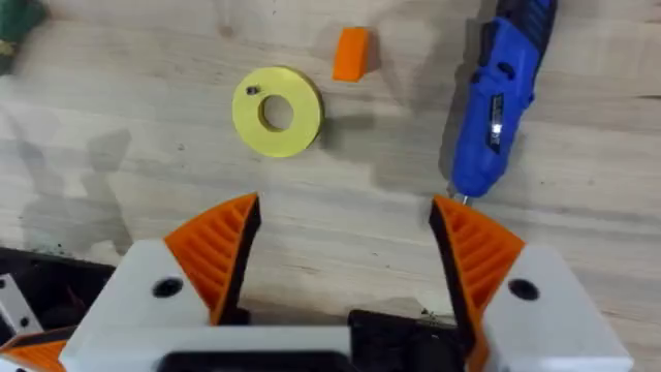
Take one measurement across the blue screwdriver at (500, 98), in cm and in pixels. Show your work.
Physical span ≈ 5.0 cm
Edge pixels: (470, 91), (528, 106)
Span in the image = sqrt((528 - 470)^2 + (106 - 91)^2) = 60 px
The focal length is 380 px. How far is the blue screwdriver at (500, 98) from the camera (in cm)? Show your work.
Depth = focal length * physical span / span in the image = 380 * 5.0 / 60 = 31.7 cm
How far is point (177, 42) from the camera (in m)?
0.377
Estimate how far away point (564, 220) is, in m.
0.386
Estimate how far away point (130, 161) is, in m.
0.427
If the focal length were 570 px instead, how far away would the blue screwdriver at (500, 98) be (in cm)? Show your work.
Depth = focal length * physical span / span in the image = 570 * 5.0 / 60 = 47.5 cm
